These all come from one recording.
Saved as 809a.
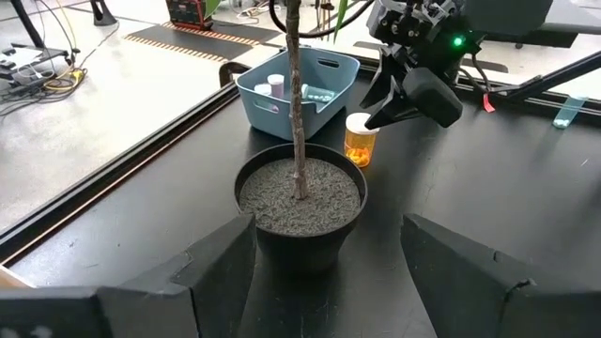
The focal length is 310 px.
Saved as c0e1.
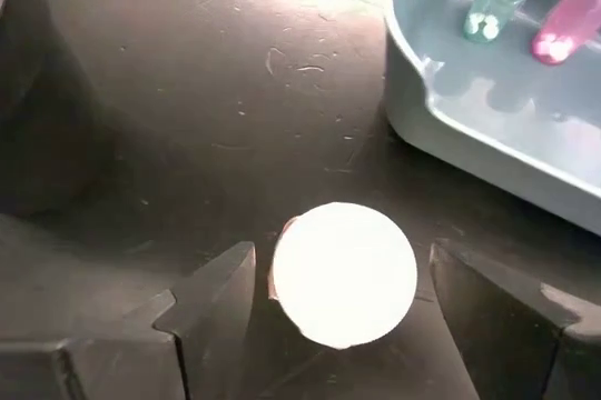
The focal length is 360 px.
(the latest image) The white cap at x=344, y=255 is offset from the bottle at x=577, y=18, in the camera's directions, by 0.118m to the left, 0.106m down and 0.058m back.
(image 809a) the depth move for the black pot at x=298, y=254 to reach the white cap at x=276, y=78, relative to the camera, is farther
